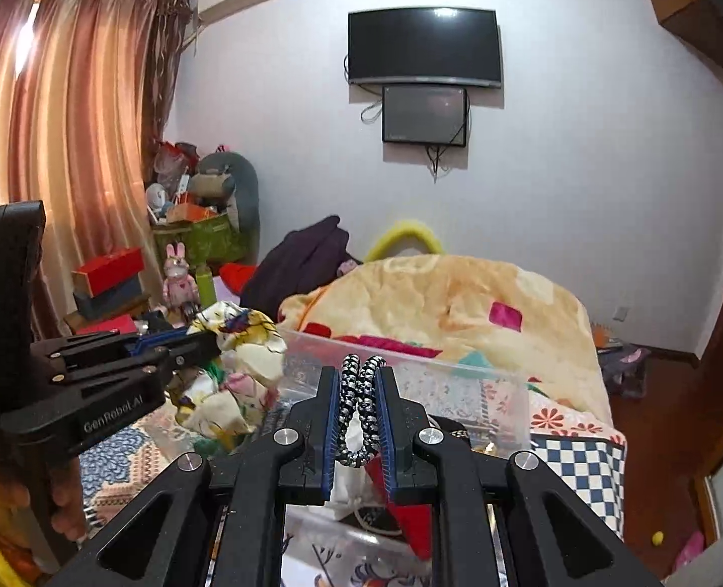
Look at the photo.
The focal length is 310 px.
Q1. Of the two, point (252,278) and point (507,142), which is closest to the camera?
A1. Point (252,278) is the nearer one.

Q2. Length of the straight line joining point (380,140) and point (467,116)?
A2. About 0.45 meters, straight-line.

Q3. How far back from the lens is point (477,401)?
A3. Estimated at 0.26 meters.

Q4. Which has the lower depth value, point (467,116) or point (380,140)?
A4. Point (467,116), it seems.

